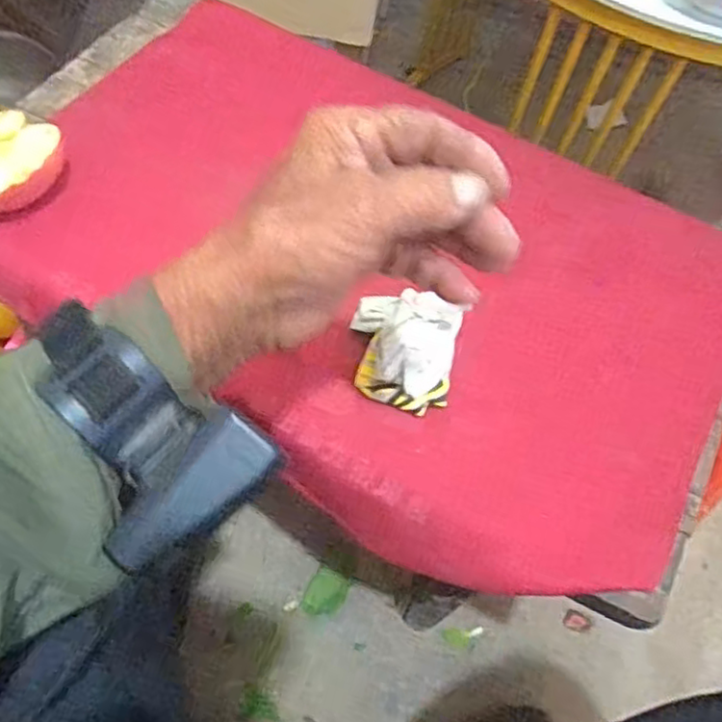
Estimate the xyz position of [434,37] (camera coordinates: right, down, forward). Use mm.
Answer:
(129, -568, 1155)

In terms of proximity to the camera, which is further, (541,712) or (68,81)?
(541,712)

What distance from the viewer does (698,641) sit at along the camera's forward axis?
77.7 centimetres

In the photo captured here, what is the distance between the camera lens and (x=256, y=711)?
2.240 ft

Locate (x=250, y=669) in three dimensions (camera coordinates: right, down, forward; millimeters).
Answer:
(-115, 319, 698)

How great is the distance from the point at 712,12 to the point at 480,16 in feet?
2.024

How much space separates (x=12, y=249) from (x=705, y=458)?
0.631 meters

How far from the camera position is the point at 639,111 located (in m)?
0.649

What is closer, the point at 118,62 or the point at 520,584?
the point at 520,584

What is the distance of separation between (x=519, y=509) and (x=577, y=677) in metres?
0.353

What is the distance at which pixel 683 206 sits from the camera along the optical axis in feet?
3.480

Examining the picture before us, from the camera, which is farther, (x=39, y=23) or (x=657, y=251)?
(x=39, y=23)

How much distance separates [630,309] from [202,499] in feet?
1.592

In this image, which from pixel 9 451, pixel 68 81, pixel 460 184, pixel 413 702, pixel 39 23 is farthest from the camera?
pixel 39 23

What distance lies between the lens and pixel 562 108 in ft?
2.234

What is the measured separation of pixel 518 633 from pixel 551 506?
316 millimetres

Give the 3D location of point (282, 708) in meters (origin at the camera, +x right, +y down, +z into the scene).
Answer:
(-0.080, 0.351, 0.687)

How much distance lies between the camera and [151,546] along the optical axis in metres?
0.239

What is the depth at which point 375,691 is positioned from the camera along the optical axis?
698 millimetres

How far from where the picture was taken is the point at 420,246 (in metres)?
0.322

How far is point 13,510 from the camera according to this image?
22.5 centimetres

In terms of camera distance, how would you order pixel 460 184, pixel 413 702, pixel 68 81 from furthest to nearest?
pixel 413 702
pixel 68 81
pixel 460 184
